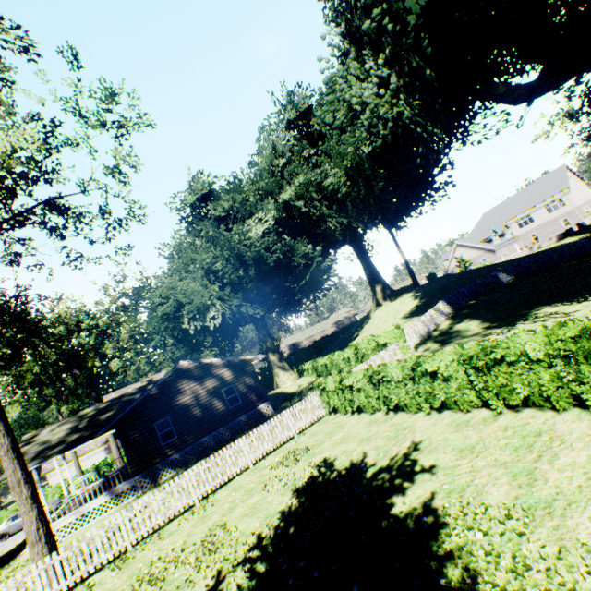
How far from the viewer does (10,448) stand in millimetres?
11320

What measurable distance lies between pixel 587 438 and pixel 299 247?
78.0 ft

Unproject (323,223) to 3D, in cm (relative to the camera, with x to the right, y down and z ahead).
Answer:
(326, -828, 3419)

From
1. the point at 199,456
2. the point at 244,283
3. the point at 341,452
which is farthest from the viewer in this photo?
the point at 244,283

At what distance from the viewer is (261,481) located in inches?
442

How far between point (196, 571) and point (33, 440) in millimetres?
19693

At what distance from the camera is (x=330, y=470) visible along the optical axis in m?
9.48

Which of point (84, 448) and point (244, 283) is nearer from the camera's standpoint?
point (244, 283)

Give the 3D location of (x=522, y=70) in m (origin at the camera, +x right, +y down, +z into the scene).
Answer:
(13.76, -13.65, 17.94)

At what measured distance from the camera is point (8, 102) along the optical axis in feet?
41.6

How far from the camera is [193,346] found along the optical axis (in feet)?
116

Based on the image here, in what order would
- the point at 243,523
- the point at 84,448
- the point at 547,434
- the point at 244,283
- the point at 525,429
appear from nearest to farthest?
the point at 547,434 → the point at 525,429 → the point at 243,523 → the point at 244,283 → the point at 84,448

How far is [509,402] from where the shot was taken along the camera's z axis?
755cm

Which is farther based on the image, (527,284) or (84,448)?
(84,448)

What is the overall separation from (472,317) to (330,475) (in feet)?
54.8

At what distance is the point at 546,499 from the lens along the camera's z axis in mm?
4844

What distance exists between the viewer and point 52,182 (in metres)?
13.2

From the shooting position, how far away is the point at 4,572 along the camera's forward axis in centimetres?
1611

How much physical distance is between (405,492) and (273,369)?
2885cm

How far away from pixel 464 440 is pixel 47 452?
22.7 metres

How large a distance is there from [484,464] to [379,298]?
114 feet

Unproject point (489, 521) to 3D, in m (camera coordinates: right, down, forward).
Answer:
(3.23, 3.75, 4.91)

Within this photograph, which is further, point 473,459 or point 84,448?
point 84,448
